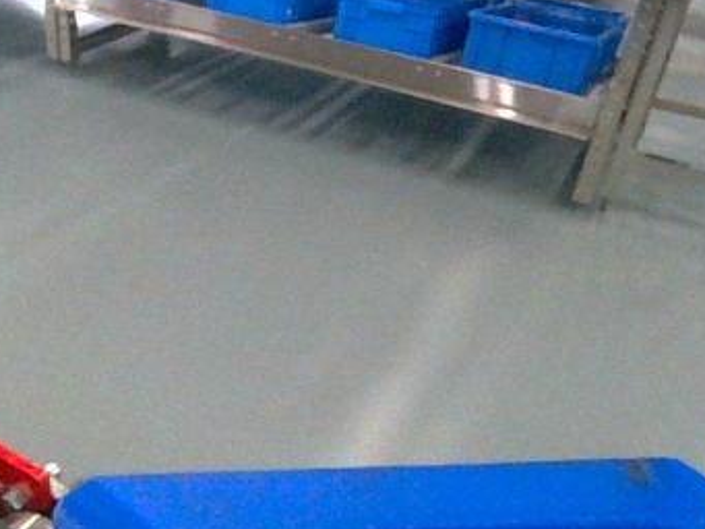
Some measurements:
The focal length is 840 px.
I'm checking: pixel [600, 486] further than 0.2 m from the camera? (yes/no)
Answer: No.
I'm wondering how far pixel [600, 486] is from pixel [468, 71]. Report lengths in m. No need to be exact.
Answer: Just about 2.5 m.
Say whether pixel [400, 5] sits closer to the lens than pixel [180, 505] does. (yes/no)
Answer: No.
